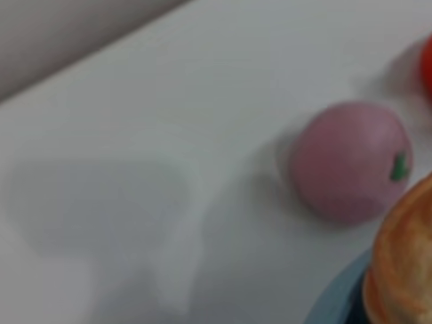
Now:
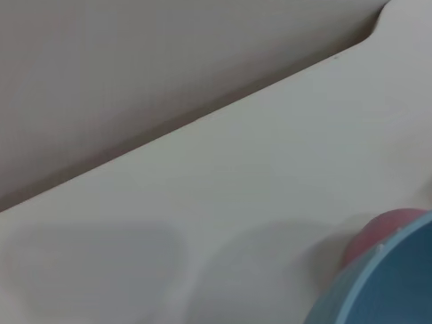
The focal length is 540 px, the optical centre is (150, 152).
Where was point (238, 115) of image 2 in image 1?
[188, 25]
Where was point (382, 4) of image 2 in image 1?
out of view
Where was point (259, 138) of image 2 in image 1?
[209, 48]
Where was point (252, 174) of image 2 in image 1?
[203, 85]
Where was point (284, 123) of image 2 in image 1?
[234, 31]
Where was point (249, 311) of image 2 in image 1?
[199, 216]
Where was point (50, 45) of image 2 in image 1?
out of view
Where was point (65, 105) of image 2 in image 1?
[2, 23]
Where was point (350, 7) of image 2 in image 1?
out of view
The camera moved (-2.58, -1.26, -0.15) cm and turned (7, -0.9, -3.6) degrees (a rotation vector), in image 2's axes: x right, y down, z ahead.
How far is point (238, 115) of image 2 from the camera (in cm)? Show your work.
In image 1: (188, 25)
Lens distortion: small
With the camera's turn undone = (188, 25) rotated by (-7, 0.9, 3.6) degrees = (201, 96)
Disparity in x = 201 - 238 = -37 px
Pixels from centre = 201 - 150 = 51 px
Depth = (focal length × move right - pixels from centre × move ahead) / disparity = (540 × (-2.58) - 51 × (-0.15)) / (-37) = (-1393.2 - (-7.65)) / (-37) = -1385.55 / (-37) = 37.4 cm
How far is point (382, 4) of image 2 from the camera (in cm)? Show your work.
In image 1: out of view, so can't triangulate
Depth by eye ≈ 44.4 cm
